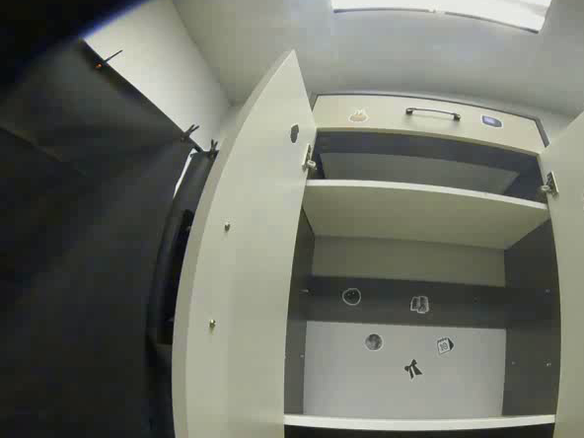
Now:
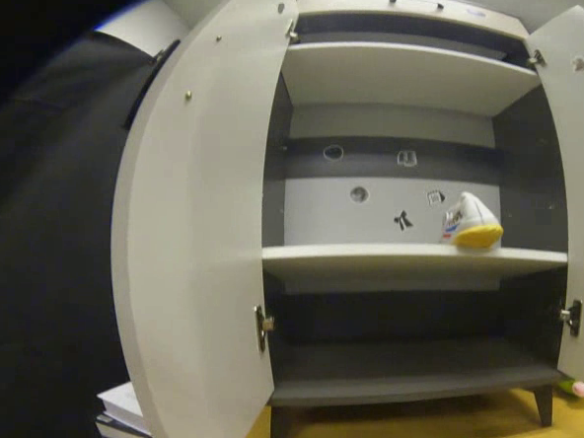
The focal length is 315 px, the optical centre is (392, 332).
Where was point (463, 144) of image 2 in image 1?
[473, 285]
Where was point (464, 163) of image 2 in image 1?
[473, 307]
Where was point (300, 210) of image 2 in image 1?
[319, 354]
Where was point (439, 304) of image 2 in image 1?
out of view
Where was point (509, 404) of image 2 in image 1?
out of view
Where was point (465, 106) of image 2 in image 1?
[476, 243]
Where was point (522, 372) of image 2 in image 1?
out of view
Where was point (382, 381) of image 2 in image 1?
out of view
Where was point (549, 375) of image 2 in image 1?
out of view
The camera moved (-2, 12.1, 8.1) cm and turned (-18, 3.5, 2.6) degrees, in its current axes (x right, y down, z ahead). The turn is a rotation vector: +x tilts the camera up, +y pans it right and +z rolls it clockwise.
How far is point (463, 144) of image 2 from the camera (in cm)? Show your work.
Match in image 1: (473, 285)
Lens distortion: too large to triangulate
Estimated depth ~ 59.0 cm
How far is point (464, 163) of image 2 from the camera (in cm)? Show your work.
Match in image 1: (473, 307)
Lens distortion: too large to triangulate
Estimated depth ~ 60.5 cm
